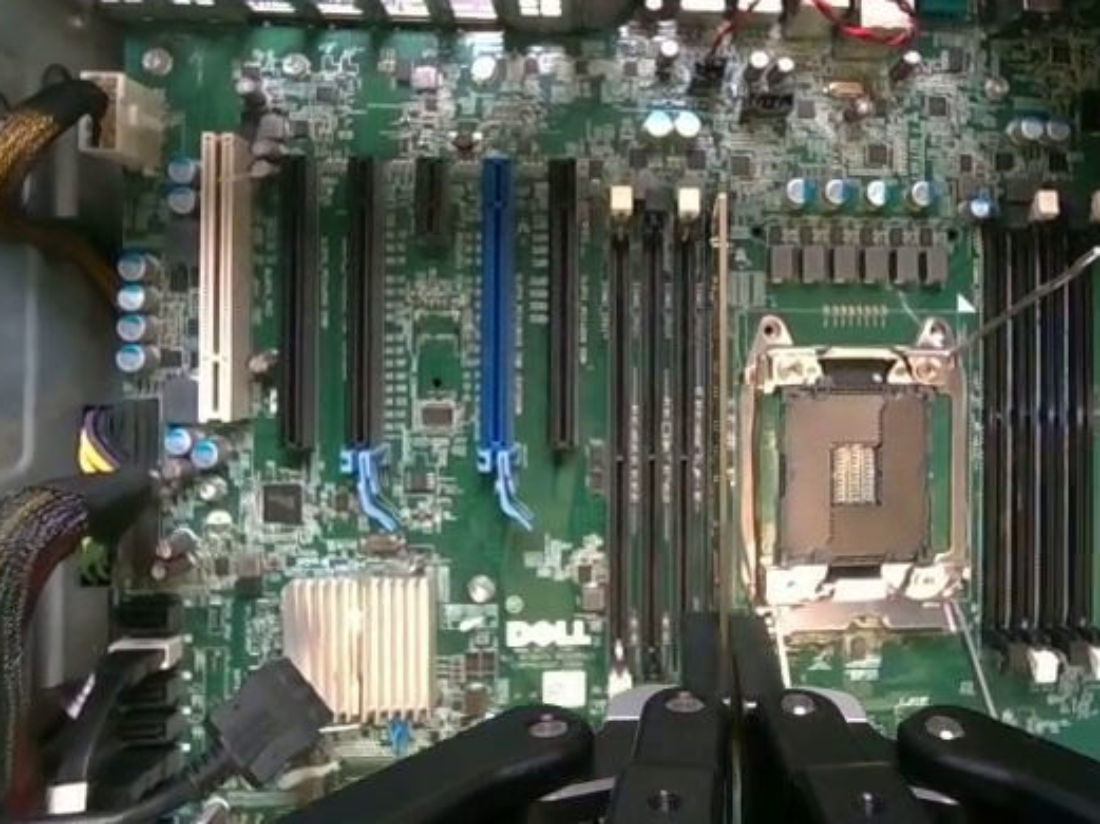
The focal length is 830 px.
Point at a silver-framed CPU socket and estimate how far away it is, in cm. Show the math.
Location: (854, 476)
Edge pixels: (852, 348), (856, 620)
Size in the image = √((856 − 852)² + (620 − 348)²) = 272 px
Actual size ≈ 8.8 cm
Distance from the camera = focal length × actual size ÷ size in the image = 830 × 8.8 ÷ 272 = 26.9 cm
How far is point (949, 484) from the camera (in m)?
0.278
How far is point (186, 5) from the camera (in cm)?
24.7
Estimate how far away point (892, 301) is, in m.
0.277
